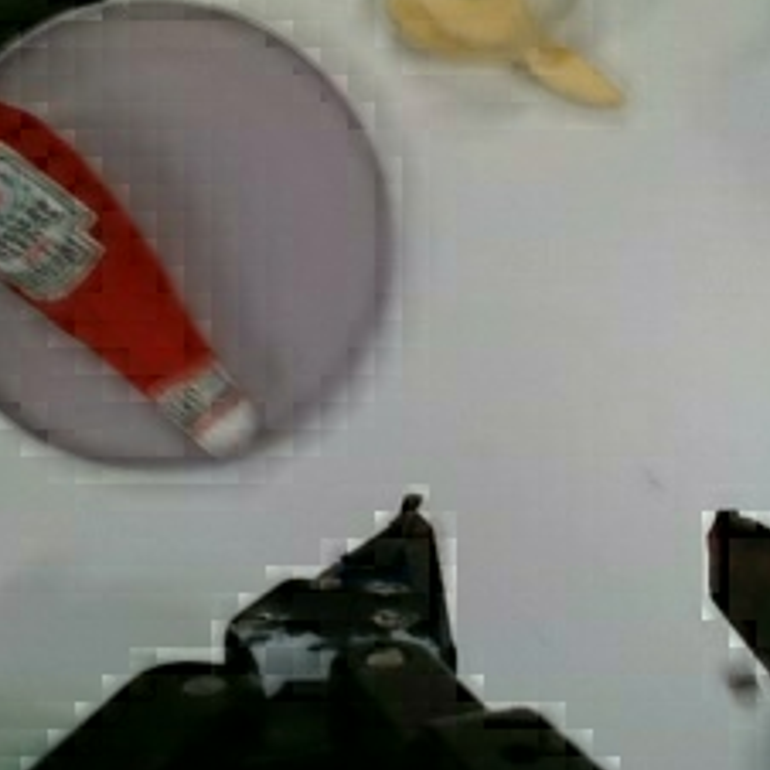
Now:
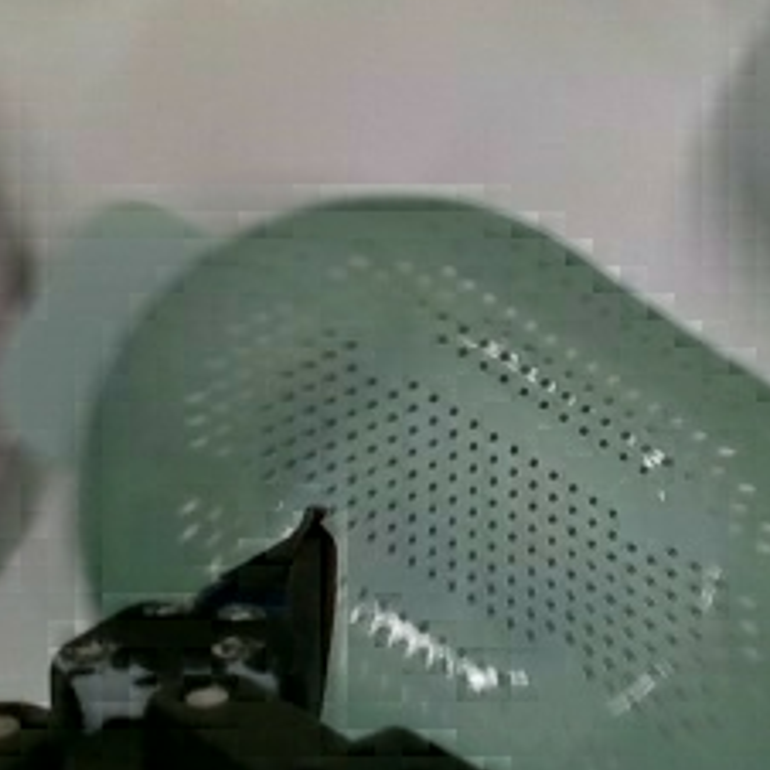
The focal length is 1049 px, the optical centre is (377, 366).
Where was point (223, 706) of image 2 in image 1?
on the gripper
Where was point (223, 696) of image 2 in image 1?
on the gripper
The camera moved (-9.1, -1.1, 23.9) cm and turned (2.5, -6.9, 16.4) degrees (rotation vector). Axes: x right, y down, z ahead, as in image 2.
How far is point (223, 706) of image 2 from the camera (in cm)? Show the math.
In image 1: it moves with the camera, so can't triangulate
Estimated depth ≈ 9.9 cm
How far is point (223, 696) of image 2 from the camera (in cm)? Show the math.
In image 1: it moves with the camera, so can't triangulate
Estimated depth ≈ 10.1 cm
